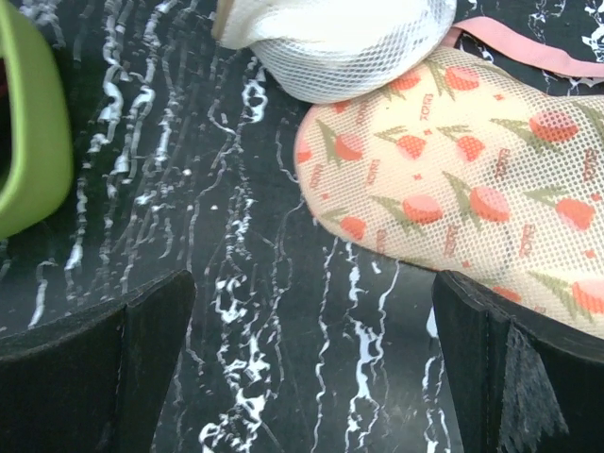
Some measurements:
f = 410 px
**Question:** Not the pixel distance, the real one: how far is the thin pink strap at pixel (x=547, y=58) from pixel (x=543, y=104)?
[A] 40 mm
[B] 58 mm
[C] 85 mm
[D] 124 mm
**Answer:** C

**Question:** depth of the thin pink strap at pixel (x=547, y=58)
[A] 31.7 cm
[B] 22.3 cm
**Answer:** A

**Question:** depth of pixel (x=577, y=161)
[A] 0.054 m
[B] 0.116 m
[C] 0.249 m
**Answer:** C

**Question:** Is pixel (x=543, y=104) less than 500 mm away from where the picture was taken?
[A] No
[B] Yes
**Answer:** B

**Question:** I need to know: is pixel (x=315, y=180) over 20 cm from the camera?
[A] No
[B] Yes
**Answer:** B

